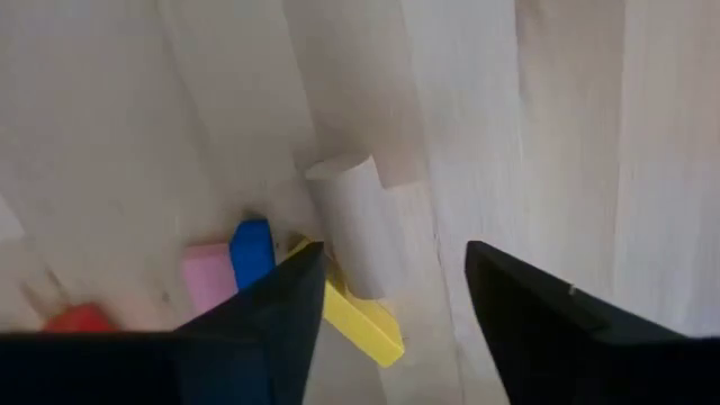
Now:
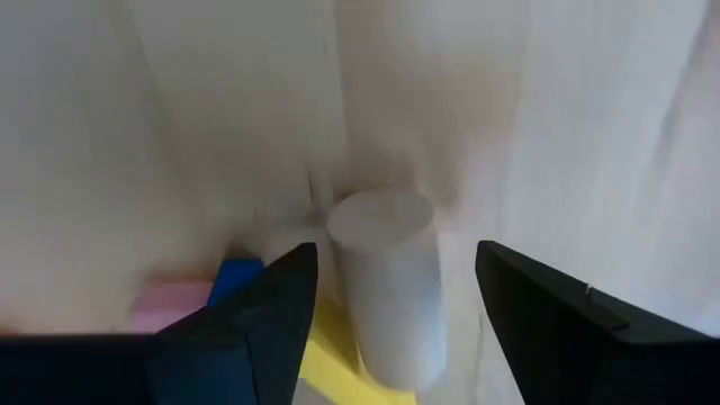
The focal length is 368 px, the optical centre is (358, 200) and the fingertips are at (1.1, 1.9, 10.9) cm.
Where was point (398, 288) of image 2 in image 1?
[360, 216]
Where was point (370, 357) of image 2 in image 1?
[349, 271]
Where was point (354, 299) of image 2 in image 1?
[330, 224]
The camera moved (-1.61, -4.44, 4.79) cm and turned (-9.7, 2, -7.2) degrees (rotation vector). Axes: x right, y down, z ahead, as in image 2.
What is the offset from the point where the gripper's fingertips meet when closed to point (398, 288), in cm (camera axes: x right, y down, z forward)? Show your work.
Same point in image 1: (360, 216)
Lens distortion: small
With the camera's turn undone = (360, 216) rotated by (9.7, -2, 7.2) degrees = (349, 153)
Parallax in y = 153 - 288 = -135 px
Pixels from centre = 153 - 200 = -47 px
Depth = (focal length * move down - pixels from centre * move ahead) / parallax = (368 * (-4.44) - (-47) * 4.79) / (-135) = (-1633.92 - (-225.13)) / (-135) = -1408.79 / (-135) = 10.4 cm
Right of the camera = (x - centre x) * depth / focal length = (398 - 358) * 10.4 / 368 = 1.1 cm
Down from the camera = (y - centre y) * depth / focal length = (288 - 200) * 10.4 / 368 = 2.5 cm
From the fingertips = (right, down, depth) - fingertips = (1.1, 2.5, 10.4) - (1.1, 1.9, 10.9) = (0.0, 0.6, -0.5) cm
Between the fingers? yes
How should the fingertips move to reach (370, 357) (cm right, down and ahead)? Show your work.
Same point in image 1: (349, 271)
Lens distortion: small
With the camera's turn undone = (349, 271) rotated by (9.7, -2, 7.2) degrees = (332, 206)
Parallax in y = 206 - 357 = -151 px
Pixels from centre = 206 - 200 = 6 px
Depth = (focal length * move down - pixels from centre * move ahead) / parallax = (368 * (-4.44) - 6 * 4.79) / (-151) = (-1633.92 - 28.74) / (-151) = -1662.66 / (-151) = 11.0 cm
Right of the camera = (x - centre x) * depth / focal length = (370 - 358) * 11.0 / 368 = 0.4 cm
Down from the camera = (y - centre y) * depth / focal length = (357 - 200) * 11.0 / 368 = 4.7 cm
From the fingertips = (right, down, depth) - fingertips = (0.4, 4.7, 11.0) - (1.1, 1.9, 10.9) = (-0.7, 2.8, 0.1) cm
Between the fingers? no
